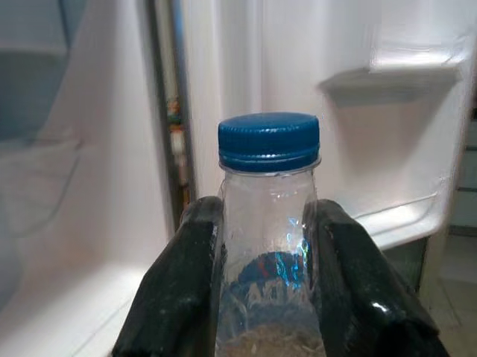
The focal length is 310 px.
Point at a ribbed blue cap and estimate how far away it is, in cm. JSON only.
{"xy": [268, 140], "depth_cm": 7.4}
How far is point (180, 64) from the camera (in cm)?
31.0
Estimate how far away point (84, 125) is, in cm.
37.2
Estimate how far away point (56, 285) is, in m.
0.40
